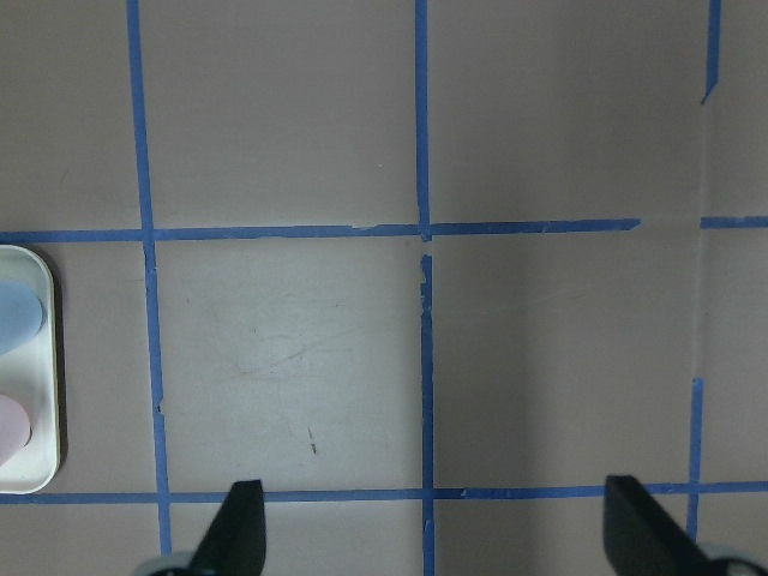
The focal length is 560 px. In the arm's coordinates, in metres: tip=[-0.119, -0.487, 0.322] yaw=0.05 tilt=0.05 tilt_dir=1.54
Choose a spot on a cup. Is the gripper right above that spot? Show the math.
Cup: at (19, 303)
Where the gripper would land: (403, 332)
Offset right in the picture ≈ -0.314 m
Offset up in the picture ≈ 0.037 m
Picture right, in the arm's axes = (cos(yaw), sin(yaw)) = (cos(0.05), sin(0.05)) = (0.999, 0.050)
Picture up, in the arm's axes = (-sin(yaw), cos(yaw)) = (-0.050, 0.999)
Move = offset right * picture right + offset up * picture up = -0.314 * (0.999, 0.050) + 0.037 * (-0.050, 0.999) = (-0.316, 0.021) m
Goal = tip + move = (-0.119, -0.487) + (-0.316, 0.021) = (-0.435, -0.466) m
Distance to move = sqrt((-0.316)^2 + 0.021^2) = 0.317 m
Lined up (within 0.02 m)? 0.317 >= 0.02, so no
